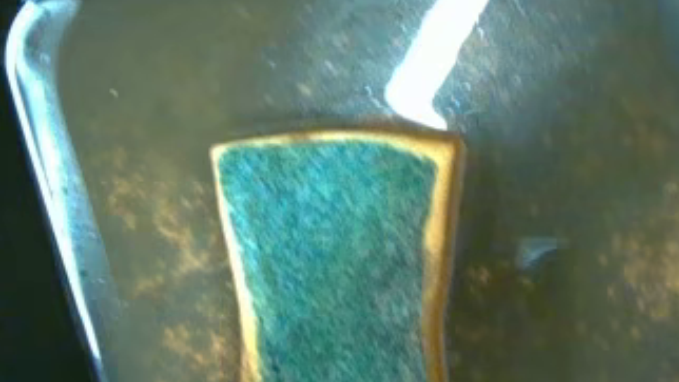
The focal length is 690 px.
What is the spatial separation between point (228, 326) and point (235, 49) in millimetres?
70

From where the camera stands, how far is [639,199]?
161 millimetres

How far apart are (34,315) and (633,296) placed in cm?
14.5

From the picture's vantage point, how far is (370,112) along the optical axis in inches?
6.64

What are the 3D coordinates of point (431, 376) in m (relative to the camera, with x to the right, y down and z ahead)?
(0.021, 0.042, 0.151)

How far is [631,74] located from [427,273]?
6.8 cm

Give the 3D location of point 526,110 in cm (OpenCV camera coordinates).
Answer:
(4.5, -1.9, 16.4)

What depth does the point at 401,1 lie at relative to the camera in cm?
16.7

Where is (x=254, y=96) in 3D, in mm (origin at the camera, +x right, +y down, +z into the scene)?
(-21, -23, 172)

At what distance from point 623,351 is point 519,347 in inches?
0.97

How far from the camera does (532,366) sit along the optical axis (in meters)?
0.167

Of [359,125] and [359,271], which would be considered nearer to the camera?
[359,271]

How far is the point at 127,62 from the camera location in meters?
0.176

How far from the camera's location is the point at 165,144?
0.175 meters

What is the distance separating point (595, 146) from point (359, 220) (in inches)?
2.39

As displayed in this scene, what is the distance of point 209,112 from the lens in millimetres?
174

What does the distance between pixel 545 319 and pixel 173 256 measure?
0.095 m

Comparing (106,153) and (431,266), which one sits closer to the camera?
(431,266)

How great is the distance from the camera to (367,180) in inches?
5.82

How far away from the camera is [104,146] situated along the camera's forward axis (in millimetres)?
177

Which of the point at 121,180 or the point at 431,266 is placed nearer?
the point at 431,266
